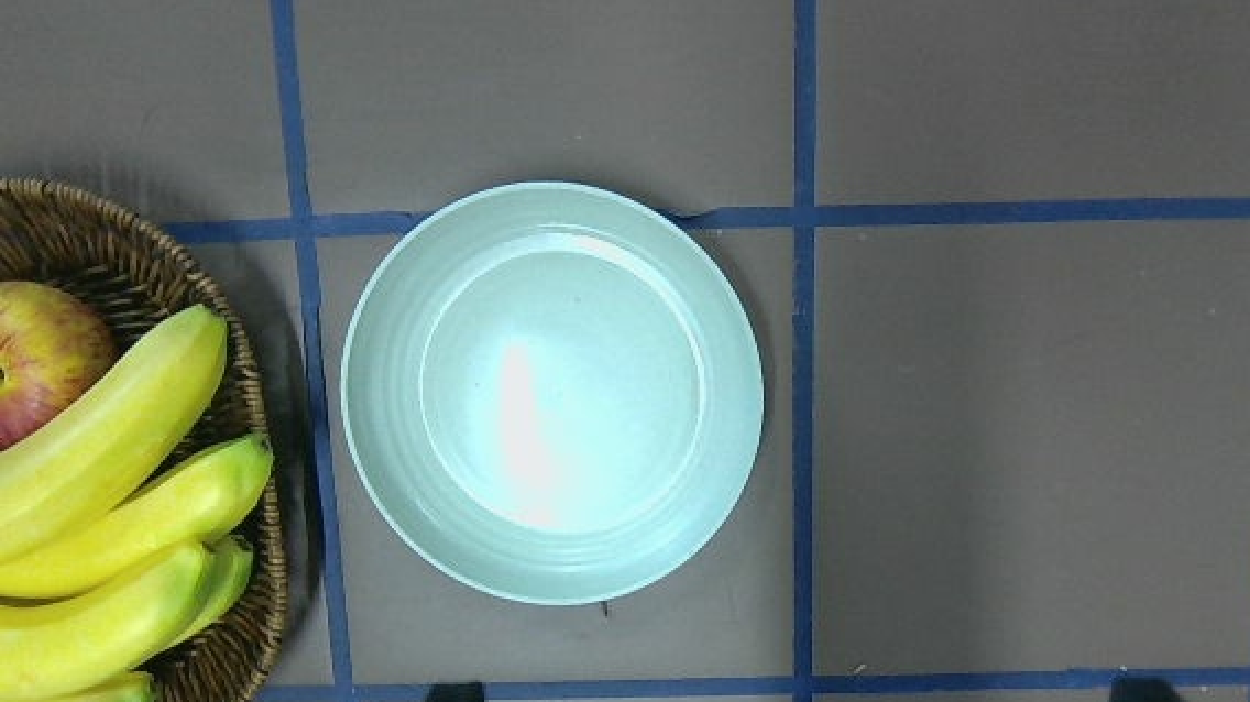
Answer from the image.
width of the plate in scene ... 197 millimetres.
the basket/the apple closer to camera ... The apple.
